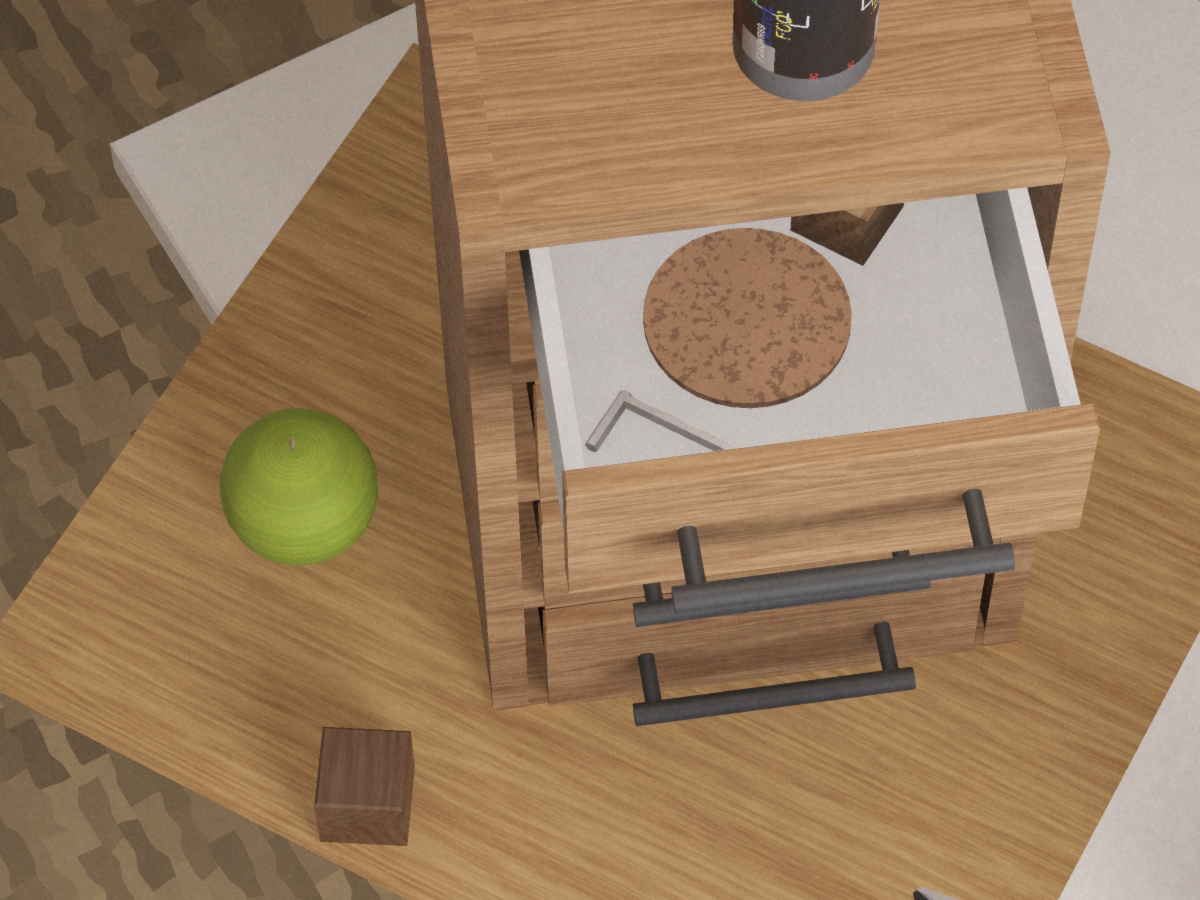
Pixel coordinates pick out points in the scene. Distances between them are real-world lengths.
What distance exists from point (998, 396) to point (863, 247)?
0.281 feet

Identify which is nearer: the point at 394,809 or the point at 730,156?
the point at 730,156

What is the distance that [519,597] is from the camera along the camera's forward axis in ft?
5.664

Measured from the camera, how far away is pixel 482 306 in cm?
151.0

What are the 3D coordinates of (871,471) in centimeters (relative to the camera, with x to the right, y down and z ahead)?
(10.6, 0.8, 144.1)

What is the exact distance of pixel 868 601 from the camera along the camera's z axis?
5.758 ft

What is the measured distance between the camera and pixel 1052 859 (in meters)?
1.779

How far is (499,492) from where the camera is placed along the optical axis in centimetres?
164.0

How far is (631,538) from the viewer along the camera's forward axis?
146.0cm

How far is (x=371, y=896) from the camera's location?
252.7cm

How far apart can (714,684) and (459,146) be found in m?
0.415

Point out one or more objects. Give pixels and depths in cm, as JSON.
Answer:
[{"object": "cube", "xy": [364, 786], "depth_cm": 175.5}, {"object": "coaster", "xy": [747, 318], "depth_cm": 155.2}]

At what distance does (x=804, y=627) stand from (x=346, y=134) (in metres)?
0.417

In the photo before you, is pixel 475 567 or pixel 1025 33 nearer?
pixel 1025 33

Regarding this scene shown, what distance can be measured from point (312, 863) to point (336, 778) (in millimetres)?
796

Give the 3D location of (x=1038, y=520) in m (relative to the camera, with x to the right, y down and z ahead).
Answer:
(0.177, 0.028, 1.495)

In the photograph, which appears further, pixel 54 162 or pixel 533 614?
pixel 54 162

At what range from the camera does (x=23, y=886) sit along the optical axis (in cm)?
253.2
